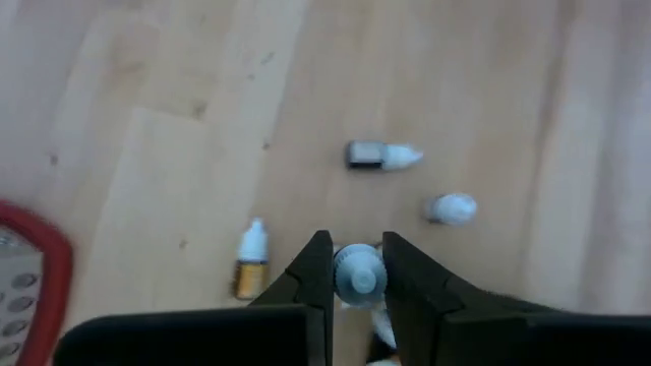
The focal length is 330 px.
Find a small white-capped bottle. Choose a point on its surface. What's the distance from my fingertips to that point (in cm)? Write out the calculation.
Where the fingertips would meet: pixel (358, 244), depth ~ 11.0 cm
Small white-capped bottle: pixel (249, 284), depth ~ 19.4 cm
Ahead = object depth - fingertip depth = 19.4 - 11.0 = 8.4 cm
Right of the fingertips ~ -5.6 cm
Down from the fingertips ~ 3.8 cm
Distance = sqrt(ahead**2 + right**2 + down**2) = sqrt(8.4**2 + (-5.6)**2 + 3.8**2) = 10.8 cm
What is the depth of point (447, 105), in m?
0.228
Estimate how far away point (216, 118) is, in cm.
21.5
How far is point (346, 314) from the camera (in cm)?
20.9
